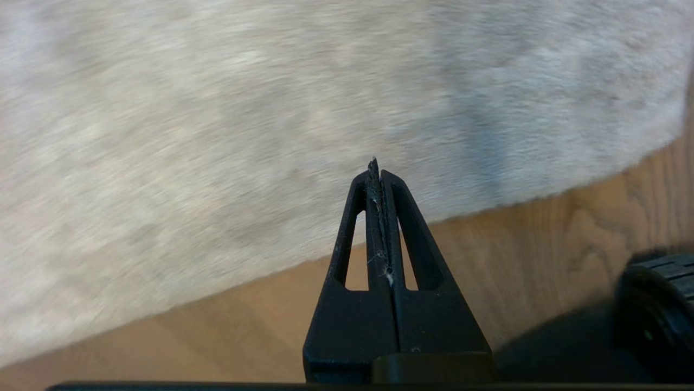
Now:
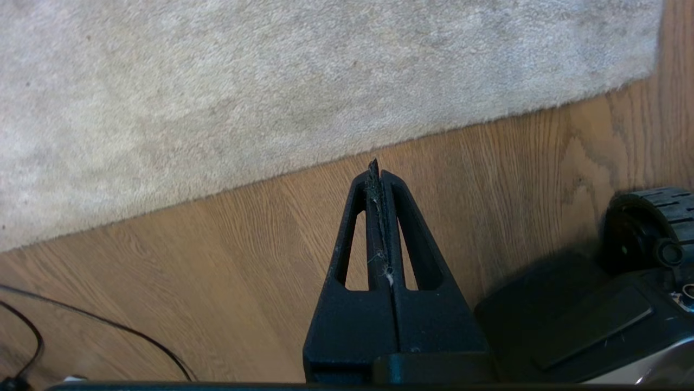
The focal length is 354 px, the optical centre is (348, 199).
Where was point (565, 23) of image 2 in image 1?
[562, 102]
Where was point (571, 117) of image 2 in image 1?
[576, 192]
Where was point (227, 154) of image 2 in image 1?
[168, 275]
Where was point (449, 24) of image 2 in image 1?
[408, 114]
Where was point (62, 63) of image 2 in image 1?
out of view
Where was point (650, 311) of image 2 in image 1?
out of view
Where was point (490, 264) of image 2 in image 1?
[491, 332]
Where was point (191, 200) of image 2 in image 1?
[142, 317]
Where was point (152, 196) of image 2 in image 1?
[96, 319]
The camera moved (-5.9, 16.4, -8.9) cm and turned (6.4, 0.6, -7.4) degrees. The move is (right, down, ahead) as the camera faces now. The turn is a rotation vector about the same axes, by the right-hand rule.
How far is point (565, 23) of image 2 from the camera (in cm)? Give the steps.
In image 1: (562, 102)
Lens distortion: small
With the camera's turn undone = (562, 102) rotated by (-6.4, -0.6, 7.4) degrees = (561, 171)
Disparity in y = 171 - 23 = 148 px
Pixels from centre = 171 - 199 = -28 px
Depth = (focal length * move down - pixels from centre * move ahead) / disparity = (354 * 16.4 - (-28) * (-8.9)) / 148 = (5805.6 - 249.2) / 148 = 5556.4 / 148 = 37.5 cm
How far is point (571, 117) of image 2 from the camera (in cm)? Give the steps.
In image 1: (576, 192)
Lens distortion: small
With the camera's turn undone = (576, 192) rotated by (-6.4, -0.6, 7.4) degrees = (569, 261)
Disparity in y = 261 - 117 = 144 px
Pixels from centre = 261 - 199 = 62 px
Depth = (focal length * move down - pixels from centre * move ahead) / disparity = (354 * 16.4 - 62 * (-8.9)) / 144 = (5805.6 - (-551.8)) / 144 = 6357.4 / 144 = 44.1 cm
